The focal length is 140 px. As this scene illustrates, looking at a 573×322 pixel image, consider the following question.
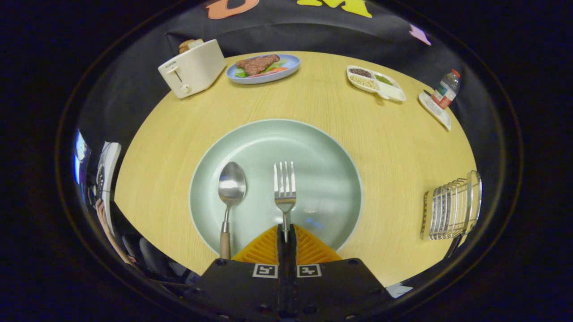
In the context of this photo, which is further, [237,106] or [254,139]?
[237,106]

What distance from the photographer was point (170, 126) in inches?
9.56

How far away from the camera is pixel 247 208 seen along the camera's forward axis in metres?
0.162

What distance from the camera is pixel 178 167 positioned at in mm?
195

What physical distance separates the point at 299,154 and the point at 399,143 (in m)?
0.188

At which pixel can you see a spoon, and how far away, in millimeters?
(230, 190), 163 millimeters

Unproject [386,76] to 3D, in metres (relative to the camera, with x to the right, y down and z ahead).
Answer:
(0.307, -0.322, 0.288)

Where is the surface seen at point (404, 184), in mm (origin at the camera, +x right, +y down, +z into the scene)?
(175, 36, 168)

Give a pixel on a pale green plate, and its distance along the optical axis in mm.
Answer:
(322, 147), 183 mm

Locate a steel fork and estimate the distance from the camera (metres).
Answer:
(284, 188), 0.166 metres

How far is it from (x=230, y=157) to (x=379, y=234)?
0.777 ft

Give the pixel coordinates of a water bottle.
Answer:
[446,89]

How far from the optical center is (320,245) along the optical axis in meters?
0.097

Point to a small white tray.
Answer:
[434,109]

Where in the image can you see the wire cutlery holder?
(450,208)

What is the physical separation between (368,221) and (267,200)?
0.132 metres

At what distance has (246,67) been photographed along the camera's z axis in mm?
291

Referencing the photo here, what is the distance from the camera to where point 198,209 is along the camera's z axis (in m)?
0.143

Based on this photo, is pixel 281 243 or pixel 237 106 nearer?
pixel 281 243

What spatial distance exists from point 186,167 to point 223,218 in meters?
0.121

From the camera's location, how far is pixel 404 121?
229 mm

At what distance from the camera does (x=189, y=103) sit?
28.0 centimetres

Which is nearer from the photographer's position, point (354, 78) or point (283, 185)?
point (283, 185)
